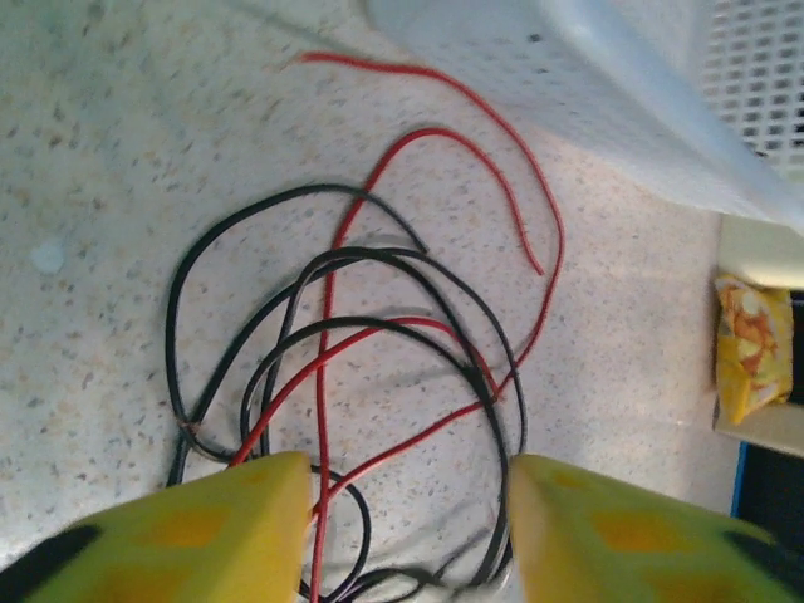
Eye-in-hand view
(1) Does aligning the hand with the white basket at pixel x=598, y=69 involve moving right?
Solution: Yes
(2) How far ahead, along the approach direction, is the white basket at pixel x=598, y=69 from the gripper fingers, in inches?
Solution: It's 2.6 in.
